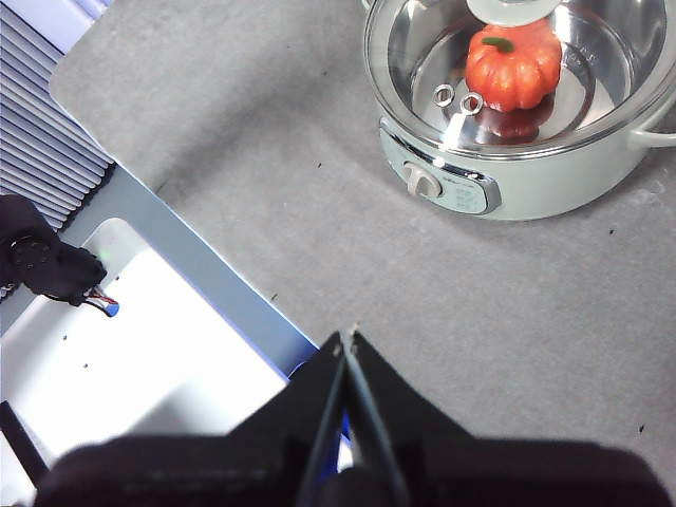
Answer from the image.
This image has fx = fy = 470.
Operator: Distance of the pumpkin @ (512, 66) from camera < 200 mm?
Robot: No.
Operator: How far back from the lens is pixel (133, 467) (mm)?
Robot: 53 mm.
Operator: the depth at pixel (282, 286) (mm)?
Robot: 506 mm.
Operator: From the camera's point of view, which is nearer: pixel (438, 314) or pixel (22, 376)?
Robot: Pixel (438, 314).
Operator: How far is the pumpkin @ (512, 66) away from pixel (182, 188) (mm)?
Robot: 398 mm.
